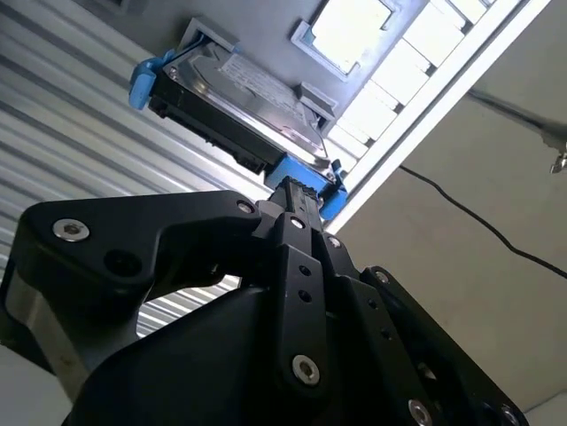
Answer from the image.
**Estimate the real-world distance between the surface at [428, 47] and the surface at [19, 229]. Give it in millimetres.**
approximately 313 millimetres

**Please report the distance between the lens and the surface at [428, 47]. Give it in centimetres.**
approximately 28.9 centimetres

